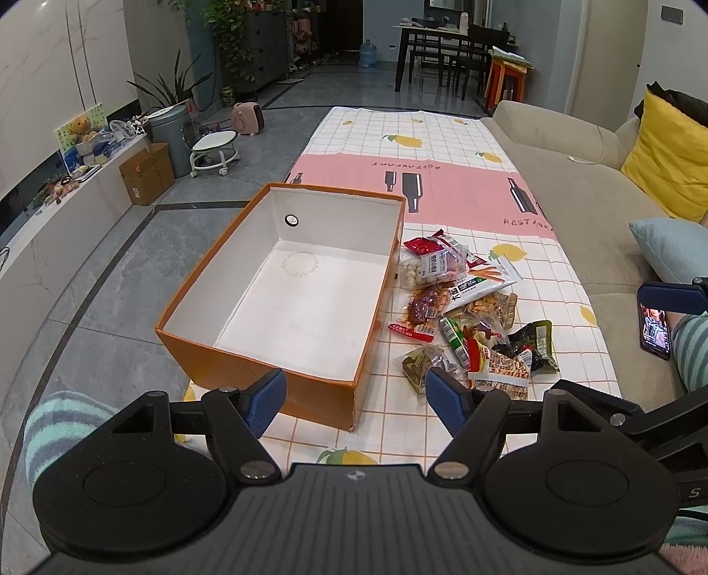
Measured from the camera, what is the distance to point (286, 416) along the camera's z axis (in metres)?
0.342

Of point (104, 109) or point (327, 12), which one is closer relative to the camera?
point (104, 109)

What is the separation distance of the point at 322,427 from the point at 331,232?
0.297m

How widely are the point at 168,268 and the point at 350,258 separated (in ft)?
2.951

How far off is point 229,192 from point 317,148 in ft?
2.602

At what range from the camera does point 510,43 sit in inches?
88.66

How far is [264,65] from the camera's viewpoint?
2635 mm

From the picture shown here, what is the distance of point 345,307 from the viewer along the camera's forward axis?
44.9 cm

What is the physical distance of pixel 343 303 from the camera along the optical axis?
0.454m

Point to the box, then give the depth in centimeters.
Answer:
[248, 358], 25.6 centimeters

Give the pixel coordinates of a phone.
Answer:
[655,330]

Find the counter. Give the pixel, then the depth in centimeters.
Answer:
[443, 146], 84.6 centimeters

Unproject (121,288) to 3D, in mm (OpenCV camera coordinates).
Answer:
(-884, -27, 1020)

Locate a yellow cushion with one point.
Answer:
(664, 164)

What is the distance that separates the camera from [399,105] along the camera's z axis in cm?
247.9

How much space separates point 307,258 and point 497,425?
1.517ft

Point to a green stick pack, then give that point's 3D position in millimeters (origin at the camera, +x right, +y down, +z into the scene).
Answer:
[456,343], at (123, 58, 388)

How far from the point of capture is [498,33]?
6.964 ft

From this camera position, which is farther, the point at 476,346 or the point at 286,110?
the point at 286,110

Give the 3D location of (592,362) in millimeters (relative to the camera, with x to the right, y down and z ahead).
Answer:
(340, 96, 377)

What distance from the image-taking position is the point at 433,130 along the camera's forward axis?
94.5cm

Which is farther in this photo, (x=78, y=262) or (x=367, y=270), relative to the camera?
(x=78, y=262)
